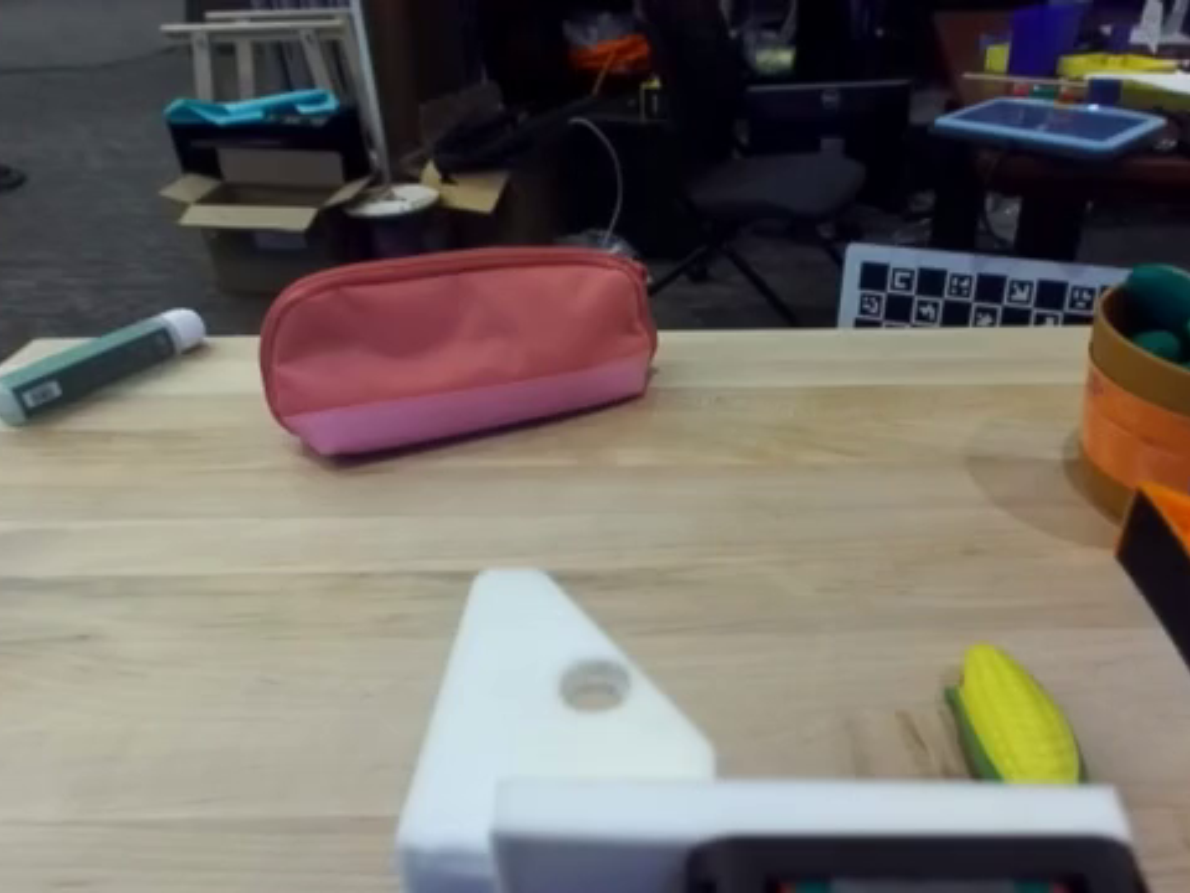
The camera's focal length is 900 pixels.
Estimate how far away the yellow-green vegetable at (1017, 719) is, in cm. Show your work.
Actual span ≈ 3.9 cm
Opposite edges: (967, 758), (1050, 695)
Apparent span = √((1050 - 967)² + (758 - 695)²) = 104 px
Depth = focal length · actual span / apparent span = 900 · 3.9 / 104 = 33.8 cm
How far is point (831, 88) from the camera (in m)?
2.938
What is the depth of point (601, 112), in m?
3.079
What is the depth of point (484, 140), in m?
3.123
